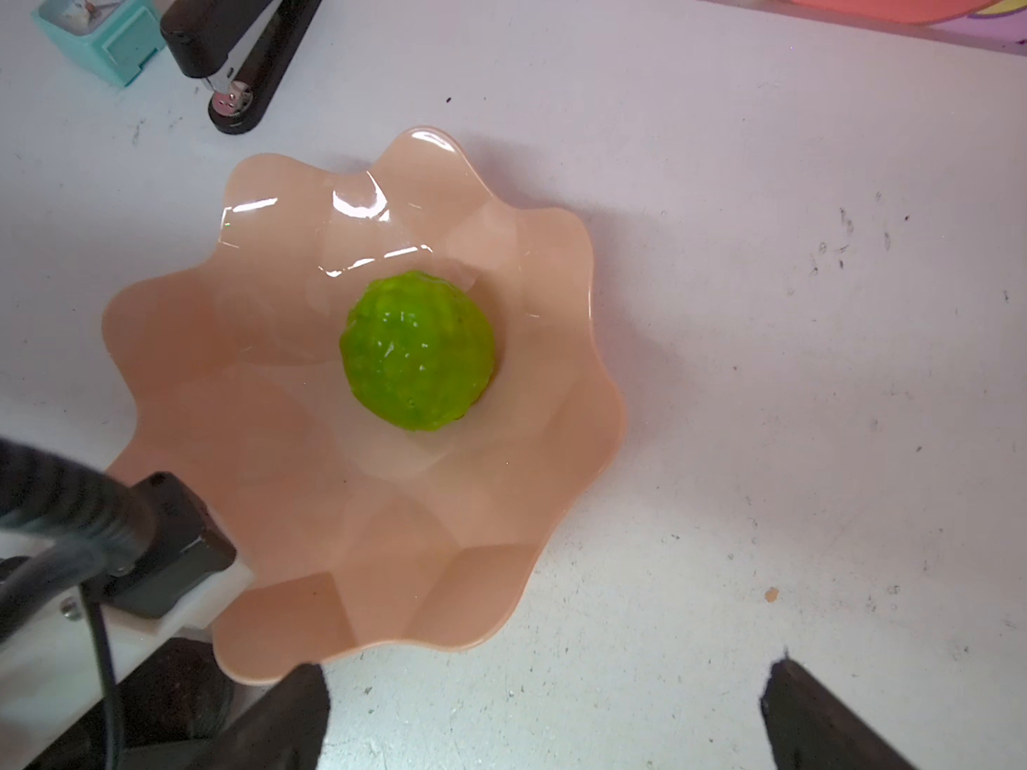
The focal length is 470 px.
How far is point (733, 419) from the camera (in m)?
0.27
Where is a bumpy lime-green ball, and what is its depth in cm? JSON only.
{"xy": [419, 350], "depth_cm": 21.3}
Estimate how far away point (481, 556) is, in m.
0.22
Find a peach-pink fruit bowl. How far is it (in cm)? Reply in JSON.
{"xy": [411, 539], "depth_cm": 24.5}
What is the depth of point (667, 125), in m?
0.33
